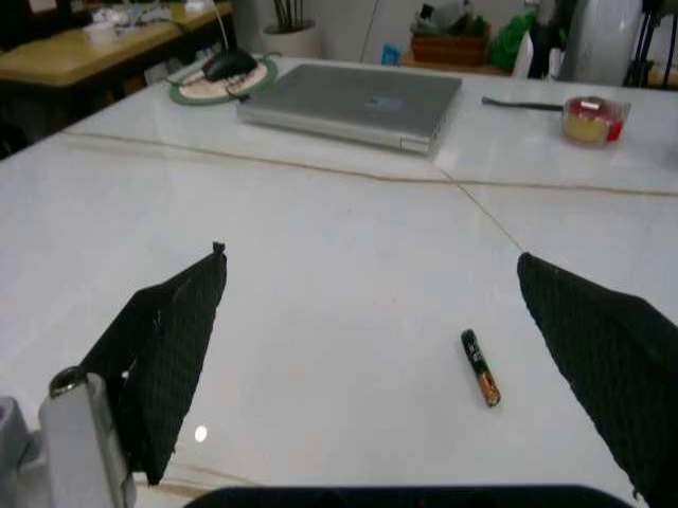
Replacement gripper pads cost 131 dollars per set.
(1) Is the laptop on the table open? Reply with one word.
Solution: No
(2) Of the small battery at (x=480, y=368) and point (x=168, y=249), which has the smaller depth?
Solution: the small battery at (x=480, y=368)
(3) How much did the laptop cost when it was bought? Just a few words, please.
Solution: Can't tell from the photo.
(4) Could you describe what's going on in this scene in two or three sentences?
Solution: Two black, textured gripper fingers reach over a glossy white tabletop with a single battery lying between them. Farther back are a closed silver laptop, a black mouse on a round pad and what looks like a tape roll. Behind that, there are plants and a cluttered wooden desk.
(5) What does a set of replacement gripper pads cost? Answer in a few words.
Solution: 131 dollars
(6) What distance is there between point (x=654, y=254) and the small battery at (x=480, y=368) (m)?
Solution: 0.186 m
